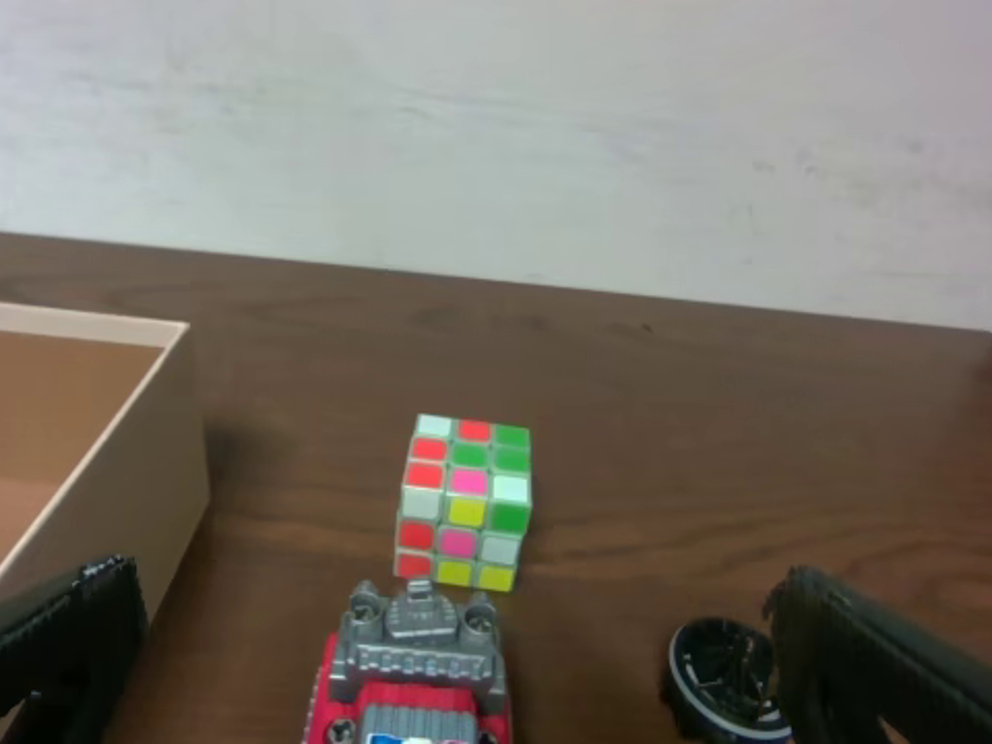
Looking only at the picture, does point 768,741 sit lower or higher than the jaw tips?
lower
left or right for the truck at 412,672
left
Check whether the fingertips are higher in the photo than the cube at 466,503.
no
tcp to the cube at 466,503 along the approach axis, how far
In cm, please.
16.3
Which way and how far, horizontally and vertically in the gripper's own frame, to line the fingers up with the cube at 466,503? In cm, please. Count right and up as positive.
(0.6, -9.8)
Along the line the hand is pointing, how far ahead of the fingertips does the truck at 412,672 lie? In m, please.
0.073
